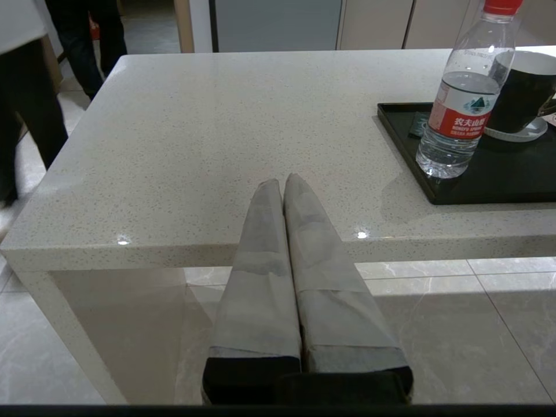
Operator: distance from the spot at pixel (261, 49) to the bottle @ (461, 105)? In metres, please. Roughly is fine. Just the number.
Robot: 1.8
Operator: In three-dimensional space, how far apart are the spot at pixel (554, 74) and the spot at pixel (466, 282)? In metres, please. Roughly is fine. Just the number.
Robot: 1.1
Operator: So how far away from us is the bottle @ (461, 105) in this picture? In metres, please. Roughly is fine. Just the number.
Robot: 0.5
